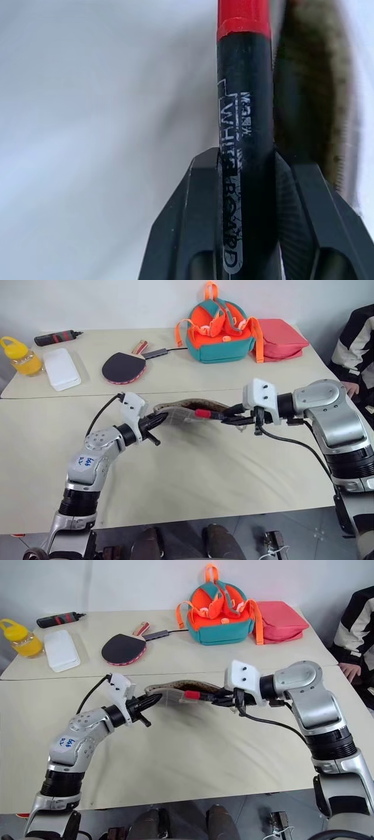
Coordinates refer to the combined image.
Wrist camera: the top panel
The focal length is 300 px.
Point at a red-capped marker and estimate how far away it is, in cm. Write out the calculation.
Pixel: (240, 93)
Edges: (219, 133), (272, 130)
Size in the image = sqrt((272 - 219)^2 + (133 - 130)^2) = 53 px
Physical size: about 1.7 cm
Depth = focal length * physical size / size in the image = 300 * 1.7 / 53 = 9.6 cm
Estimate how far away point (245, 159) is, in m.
0.089
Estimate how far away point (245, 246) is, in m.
0.084
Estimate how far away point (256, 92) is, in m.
0.094
